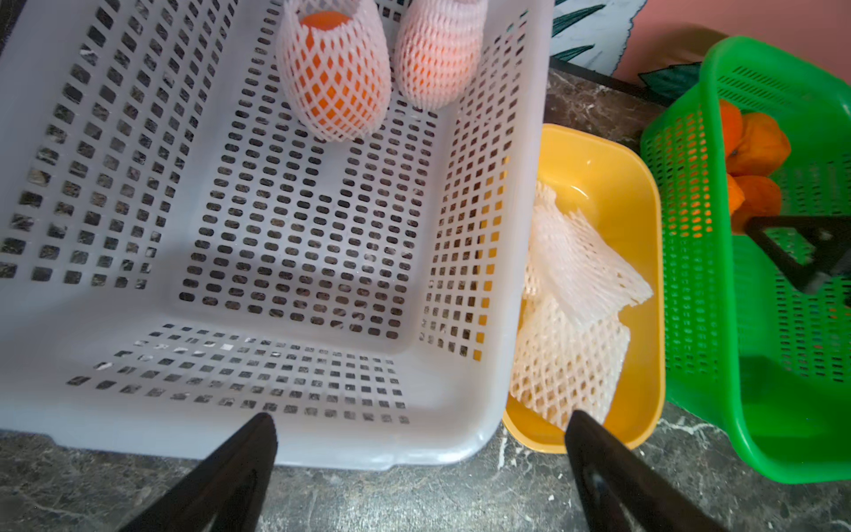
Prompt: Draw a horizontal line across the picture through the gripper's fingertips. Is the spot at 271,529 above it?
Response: No.

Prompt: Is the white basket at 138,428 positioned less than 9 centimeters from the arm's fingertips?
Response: No.

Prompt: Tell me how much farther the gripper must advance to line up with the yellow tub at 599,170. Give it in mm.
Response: 239 millimeters.

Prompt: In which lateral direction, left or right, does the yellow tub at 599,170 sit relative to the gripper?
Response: Right.

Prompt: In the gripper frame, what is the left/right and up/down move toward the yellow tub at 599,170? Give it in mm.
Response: 181 millimeters to the right; 26 millimeters up.

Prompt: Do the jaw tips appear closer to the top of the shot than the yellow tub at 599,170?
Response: No.

